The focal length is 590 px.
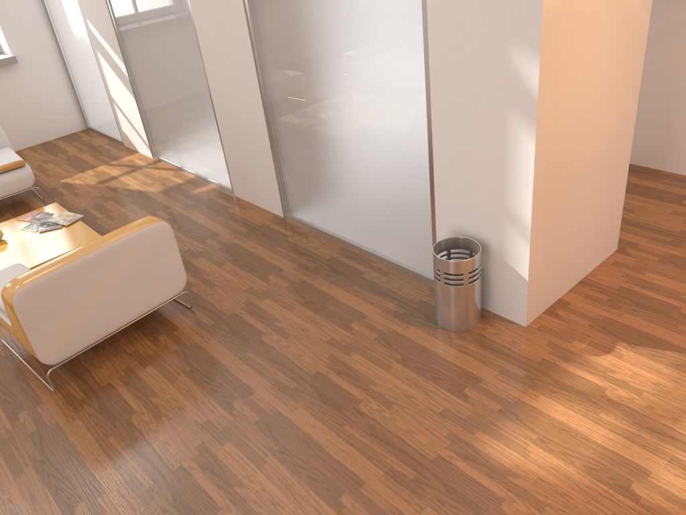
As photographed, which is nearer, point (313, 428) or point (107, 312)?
point (313, 428)

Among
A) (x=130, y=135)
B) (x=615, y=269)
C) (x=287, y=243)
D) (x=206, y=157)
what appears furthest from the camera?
(x=130, y=135)

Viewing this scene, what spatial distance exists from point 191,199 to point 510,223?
307 centimetres

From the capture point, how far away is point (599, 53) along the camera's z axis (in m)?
2.77

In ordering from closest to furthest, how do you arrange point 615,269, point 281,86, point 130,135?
point 615,269 → point 281,86 → point 130,135

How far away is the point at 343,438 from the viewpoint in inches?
105

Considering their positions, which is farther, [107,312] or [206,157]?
[206,157]

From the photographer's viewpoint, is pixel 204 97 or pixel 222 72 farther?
pixel 204 97

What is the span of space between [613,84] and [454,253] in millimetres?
1151

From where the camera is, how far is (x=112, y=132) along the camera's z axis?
6.76 m

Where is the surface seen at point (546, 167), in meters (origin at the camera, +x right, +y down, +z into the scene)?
(0.95, -0.42, 2.78)

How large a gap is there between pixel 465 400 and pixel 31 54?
6.37 meters

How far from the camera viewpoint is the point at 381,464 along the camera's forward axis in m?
2.52

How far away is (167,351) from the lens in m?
3.36

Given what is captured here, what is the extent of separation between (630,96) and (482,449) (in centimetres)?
200

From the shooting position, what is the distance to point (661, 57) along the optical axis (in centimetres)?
421

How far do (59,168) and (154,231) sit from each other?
3565 mm

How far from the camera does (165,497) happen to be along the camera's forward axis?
2.50m

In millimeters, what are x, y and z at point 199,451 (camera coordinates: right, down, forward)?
(-650, 882, 2700)

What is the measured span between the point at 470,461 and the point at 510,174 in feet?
4.32

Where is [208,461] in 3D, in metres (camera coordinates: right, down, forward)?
(-0.60, 0.91, 2.64)

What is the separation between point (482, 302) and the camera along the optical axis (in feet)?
11.0

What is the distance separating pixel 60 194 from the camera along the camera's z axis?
18.3ft
